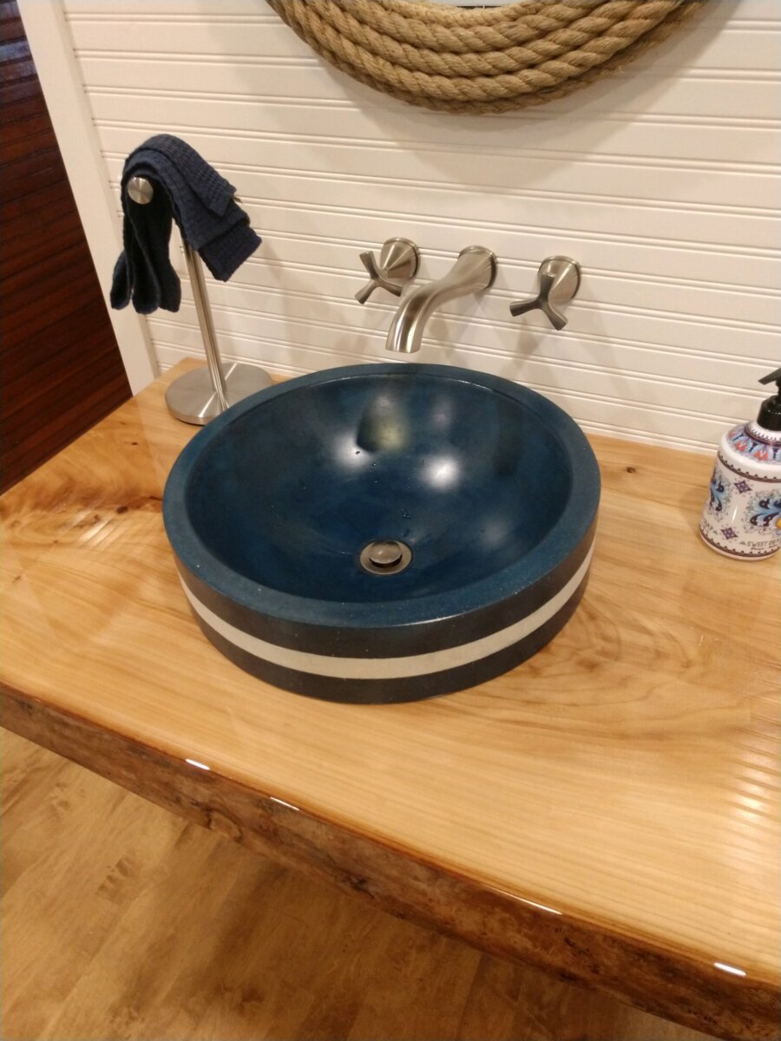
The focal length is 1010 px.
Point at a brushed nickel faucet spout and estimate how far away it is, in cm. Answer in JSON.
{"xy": [437, 295], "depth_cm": 99.1}
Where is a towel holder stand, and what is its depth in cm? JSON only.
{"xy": [214, 376], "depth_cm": 118.7}
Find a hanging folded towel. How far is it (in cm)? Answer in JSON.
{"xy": [192, 218], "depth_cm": 103.0}
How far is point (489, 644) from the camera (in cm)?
85.1
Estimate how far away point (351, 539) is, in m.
1.035
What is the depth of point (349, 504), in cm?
106.3
